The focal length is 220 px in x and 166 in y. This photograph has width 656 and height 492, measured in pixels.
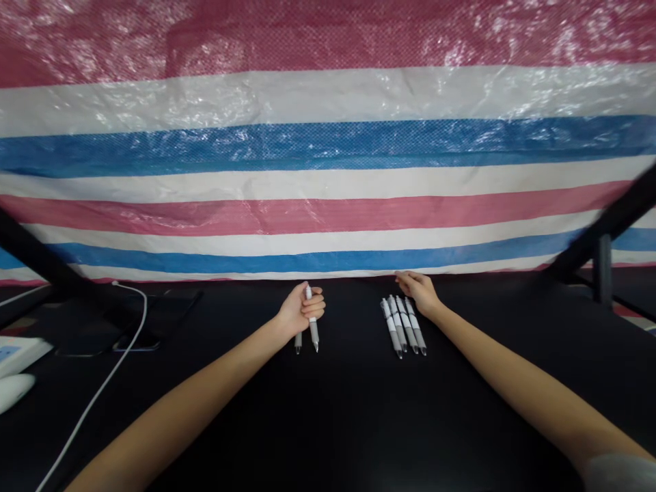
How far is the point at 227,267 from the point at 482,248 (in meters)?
0.511

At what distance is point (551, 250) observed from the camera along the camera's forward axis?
1.627ft

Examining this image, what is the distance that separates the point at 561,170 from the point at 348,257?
0.369m

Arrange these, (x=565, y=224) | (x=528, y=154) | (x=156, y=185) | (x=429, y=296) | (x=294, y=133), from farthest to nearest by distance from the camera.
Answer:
(x=565, y=224), (x=429, y=296), (x=156, y=185), (x=528, y=154), (x=294, y=133)

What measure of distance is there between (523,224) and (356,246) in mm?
321

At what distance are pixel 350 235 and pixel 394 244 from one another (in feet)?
0.290

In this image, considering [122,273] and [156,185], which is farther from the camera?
[122,273]

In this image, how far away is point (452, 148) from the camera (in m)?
0.272

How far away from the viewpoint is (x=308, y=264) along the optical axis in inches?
16.53

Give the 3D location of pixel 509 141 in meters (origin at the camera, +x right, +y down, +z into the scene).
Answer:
(0.227, -0.173, 0.275)

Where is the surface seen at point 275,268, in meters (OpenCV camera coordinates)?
(-0.102, 0.059, 0.422)

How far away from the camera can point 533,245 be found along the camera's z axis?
1.526ft

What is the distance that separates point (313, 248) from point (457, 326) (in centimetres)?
28.6

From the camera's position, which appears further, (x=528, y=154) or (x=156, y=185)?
(x=156, y=185)

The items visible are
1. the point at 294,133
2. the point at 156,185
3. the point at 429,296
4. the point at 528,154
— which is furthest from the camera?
the point at 429,296

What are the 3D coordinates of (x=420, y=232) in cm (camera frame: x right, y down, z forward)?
(16.2, -3.2, 38.2)

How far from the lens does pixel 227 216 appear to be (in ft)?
1.117

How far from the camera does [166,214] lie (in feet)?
1.090

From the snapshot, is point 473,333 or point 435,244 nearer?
point 473,333

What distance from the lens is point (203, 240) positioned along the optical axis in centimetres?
36.0

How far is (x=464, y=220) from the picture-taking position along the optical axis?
377 millimetres

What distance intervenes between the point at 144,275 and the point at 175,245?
197mm

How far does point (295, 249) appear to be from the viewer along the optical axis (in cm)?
38.9
